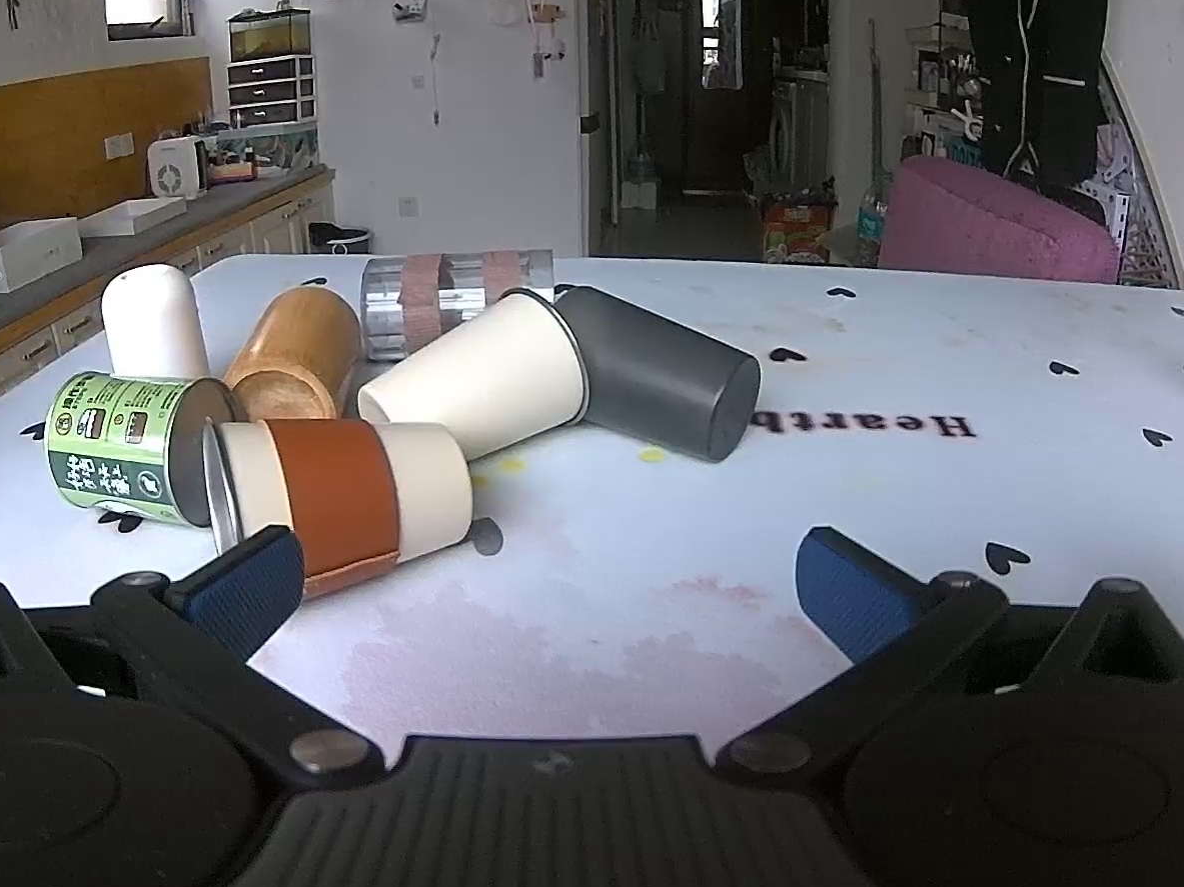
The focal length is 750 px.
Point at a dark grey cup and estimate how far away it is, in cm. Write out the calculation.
Location: (668, 385)
Edges: (576, 352), (749, 423)
Size in the image = √((749 - 576)² + (423 - 352)²) = 187 px
Real size ≈ 10.1 cm
Depth = focal length · real size / size in the image = 750 · 10.1 / 187 = 40.5 cm
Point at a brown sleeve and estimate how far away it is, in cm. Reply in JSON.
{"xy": [342, 502], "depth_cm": 27.2}
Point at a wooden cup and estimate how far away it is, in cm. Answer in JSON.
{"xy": [292, 355], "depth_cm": 37.7}
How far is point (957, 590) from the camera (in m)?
0.088
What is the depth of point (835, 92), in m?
2.773
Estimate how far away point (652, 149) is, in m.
4.579
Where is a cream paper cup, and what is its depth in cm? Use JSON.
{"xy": [477, 375], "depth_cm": 37.6}
